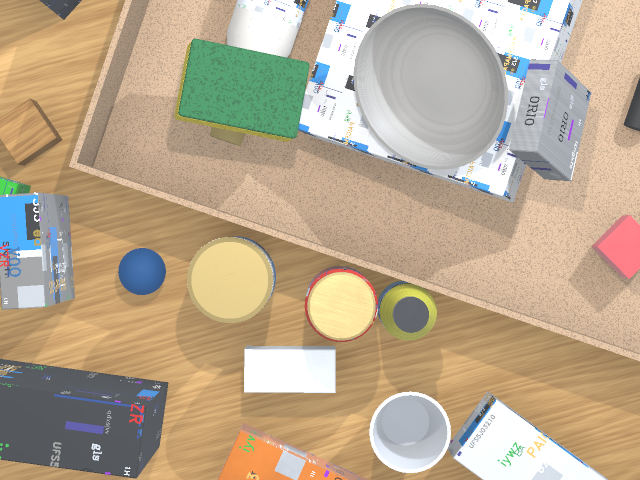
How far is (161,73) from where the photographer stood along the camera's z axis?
5.705 feet

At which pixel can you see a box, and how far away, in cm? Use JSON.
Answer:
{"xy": [35, 250], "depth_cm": 155.8}

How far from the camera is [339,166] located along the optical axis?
1739mm

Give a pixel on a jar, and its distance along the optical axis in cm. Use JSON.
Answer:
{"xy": [341, 304], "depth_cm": 159.7}

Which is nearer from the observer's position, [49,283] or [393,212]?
[49,283]

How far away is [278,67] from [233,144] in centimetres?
11.5

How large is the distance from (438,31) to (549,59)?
3.91 inches

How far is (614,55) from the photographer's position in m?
1.739

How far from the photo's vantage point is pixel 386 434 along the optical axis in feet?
5.710

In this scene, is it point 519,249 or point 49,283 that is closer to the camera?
point 49,283

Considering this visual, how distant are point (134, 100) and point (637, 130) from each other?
459mm

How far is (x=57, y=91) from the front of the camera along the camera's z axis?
1742 mm

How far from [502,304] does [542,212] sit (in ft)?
0.300

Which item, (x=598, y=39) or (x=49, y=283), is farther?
(x=598, y=39)

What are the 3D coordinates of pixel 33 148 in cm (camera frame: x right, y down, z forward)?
(-25.5, -8.2, 170.0)

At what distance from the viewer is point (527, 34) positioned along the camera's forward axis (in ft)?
5.373

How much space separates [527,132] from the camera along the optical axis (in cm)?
161.2

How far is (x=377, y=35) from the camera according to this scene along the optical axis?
1626mm

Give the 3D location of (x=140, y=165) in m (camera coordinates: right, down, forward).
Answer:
(-0.164, -0.068, 1.740)
